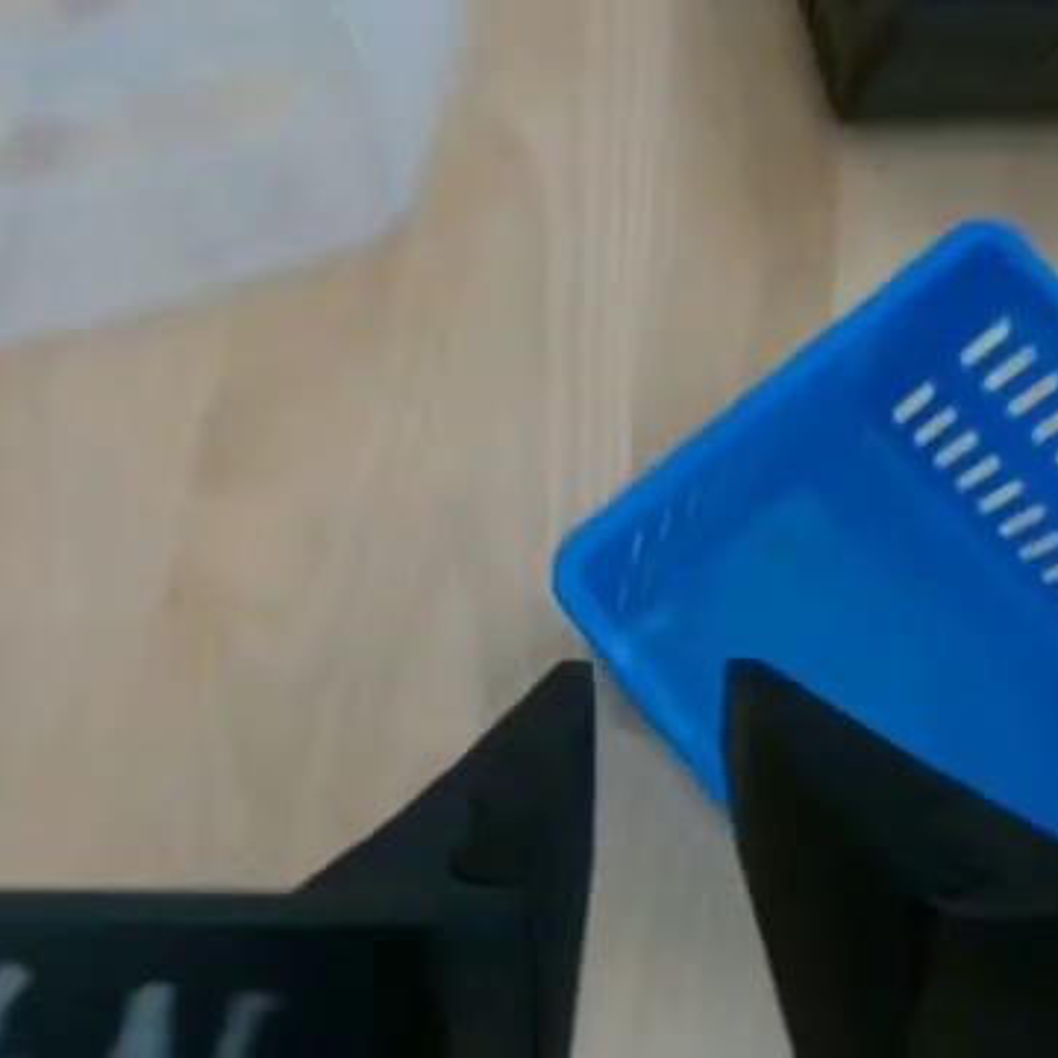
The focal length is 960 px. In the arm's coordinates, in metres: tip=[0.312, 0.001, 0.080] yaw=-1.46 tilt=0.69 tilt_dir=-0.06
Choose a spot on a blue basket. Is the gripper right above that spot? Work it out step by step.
Blue basket: pixel (956, 527)
Going straight down, the gripper lands at: (555, 763)
Gap right in the image: about 0.094 m
Gap up in the image: about 0.055 m
Image right, in the arm's axes = (cos(yaw), sin(yaw)) = (cos(-1.46), sin(-1.46)) = (0.111, -0.994)
Image up, in the arm's axes = (-sin(yaw), cos(yaw)) = (0.994, 0.111)
Move = gap right * image right + gap up * image up = 0.094 * (0.111, -0.994) + 0.055 * (0.994, 0.111) = (0.065, -0.087) m
Target = tip + move = (0.312, 0.001) + (0.065, -0.087) = (0.377, -0.086) m
Length of the move = sqrt(0.065^2 + (-0.087)^2) = 0.109 m
Lined up (within 0.02 m)? 0.109 >= 0.02, so no
